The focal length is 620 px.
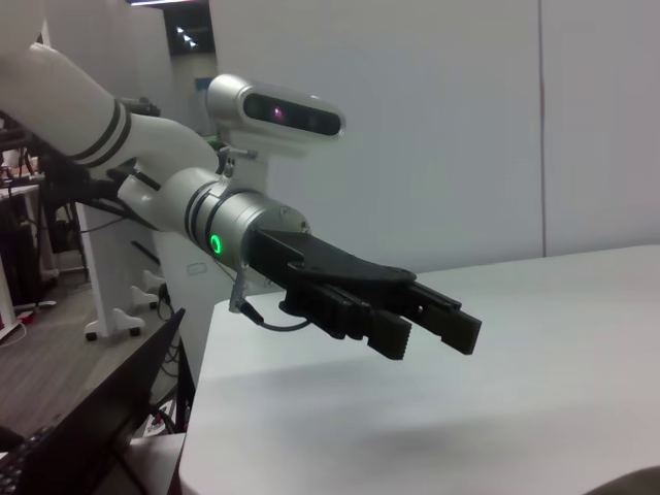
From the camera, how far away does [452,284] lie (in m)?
0.752

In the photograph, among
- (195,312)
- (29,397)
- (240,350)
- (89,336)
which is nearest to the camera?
(240,350)

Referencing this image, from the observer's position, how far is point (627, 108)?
820 mm

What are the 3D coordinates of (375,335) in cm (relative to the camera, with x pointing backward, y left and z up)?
(-32.7, -2.1, -4.5)

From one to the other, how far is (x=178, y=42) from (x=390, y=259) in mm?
3231

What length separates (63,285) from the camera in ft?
11.756

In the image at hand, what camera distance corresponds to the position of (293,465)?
0.400 meters

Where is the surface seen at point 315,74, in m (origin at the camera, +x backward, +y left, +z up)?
(-0.768, 0.026, 0.215)

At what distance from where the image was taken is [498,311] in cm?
63.8

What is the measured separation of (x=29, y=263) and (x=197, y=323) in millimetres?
1725

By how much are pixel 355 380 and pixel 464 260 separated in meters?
0.374

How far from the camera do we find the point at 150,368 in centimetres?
75.9

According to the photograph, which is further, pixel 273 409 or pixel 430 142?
pixel 430 142

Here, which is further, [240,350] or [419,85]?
[419,85]

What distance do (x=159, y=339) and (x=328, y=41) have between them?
0.414 meters

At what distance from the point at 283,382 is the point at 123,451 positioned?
33.2 cm

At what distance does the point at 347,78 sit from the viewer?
774 millimetres

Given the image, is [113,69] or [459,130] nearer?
[459,130]

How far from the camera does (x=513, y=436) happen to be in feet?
1.338

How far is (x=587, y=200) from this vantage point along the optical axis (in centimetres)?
84.0

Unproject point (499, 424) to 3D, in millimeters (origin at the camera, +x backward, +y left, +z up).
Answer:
(-424, -110, -118)

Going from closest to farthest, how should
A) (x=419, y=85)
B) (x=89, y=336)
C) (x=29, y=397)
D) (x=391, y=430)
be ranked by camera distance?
1. (x=391, y=430)
2. (x=419, y=85)
3. (x=29, y=397)
4. (x=89, y=336)

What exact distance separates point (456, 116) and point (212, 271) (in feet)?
3.392
